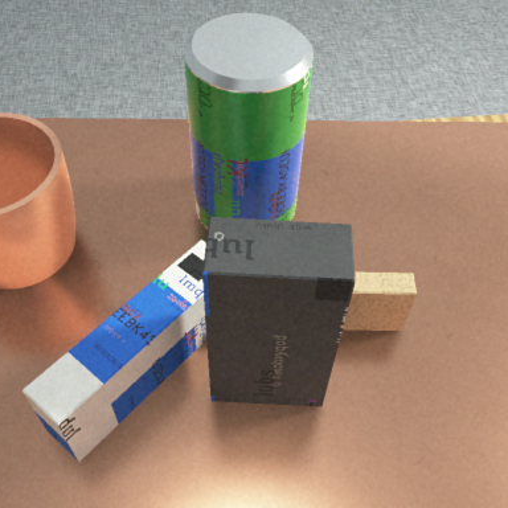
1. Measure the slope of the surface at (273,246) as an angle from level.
approx. 0 degrees
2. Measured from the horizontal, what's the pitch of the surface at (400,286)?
approx. 2 degrees
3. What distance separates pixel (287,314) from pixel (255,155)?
approx. 11 cm
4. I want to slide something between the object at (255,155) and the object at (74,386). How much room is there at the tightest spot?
approx. 4 cm
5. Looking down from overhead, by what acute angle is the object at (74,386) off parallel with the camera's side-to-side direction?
approx. 50 degrees
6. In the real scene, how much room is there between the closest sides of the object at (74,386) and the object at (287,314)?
approx. 1 cm
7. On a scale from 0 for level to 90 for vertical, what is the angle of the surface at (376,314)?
approx. 90 degrees
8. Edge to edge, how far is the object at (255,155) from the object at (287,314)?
approx. 8 cm
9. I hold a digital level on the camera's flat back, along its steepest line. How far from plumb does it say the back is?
approx. 52 degrees
